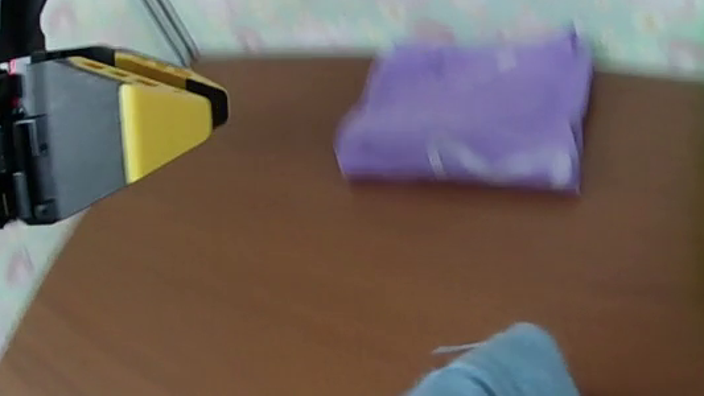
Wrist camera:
The width of the lavender-grey garment @ 492,112 is 228 mm.
